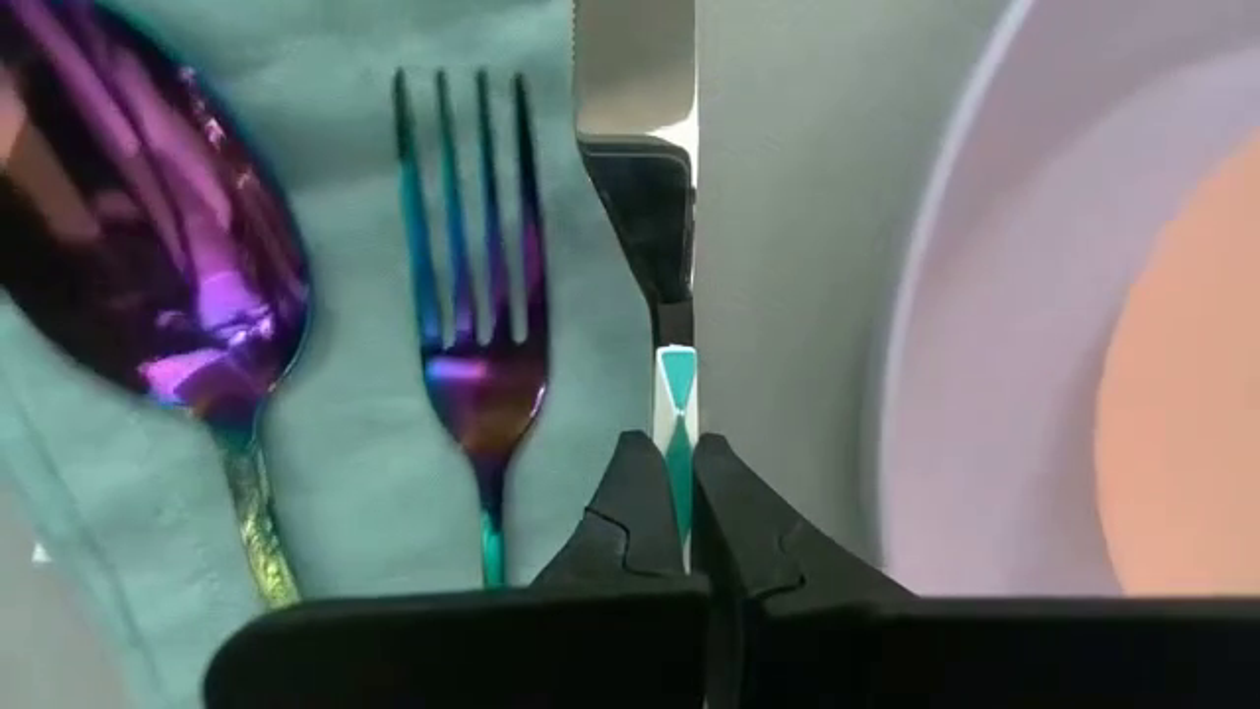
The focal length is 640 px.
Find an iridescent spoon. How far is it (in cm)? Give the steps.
Pixel: (160, 257)
Edges: (56, 345), (259, 153)
Apparent size = sqrt((259 - 56)**2 + (345 - 153)**2) = 279 px
Physical size ~ 4.9 cm
Distance from the camera = focal length * physical size / apparent size = 640 * 4.9 / 279 = 11.2 cm
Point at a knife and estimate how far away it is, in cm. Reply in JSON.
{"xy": [638, 119], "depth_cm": 9.9}
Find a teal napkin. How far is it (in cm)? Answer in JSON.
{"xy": [355, 119], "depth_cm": 11.5}
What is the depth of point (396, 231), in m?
0.121
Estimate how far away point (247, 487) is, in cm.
12.2
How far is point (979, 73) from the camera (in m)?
0.131
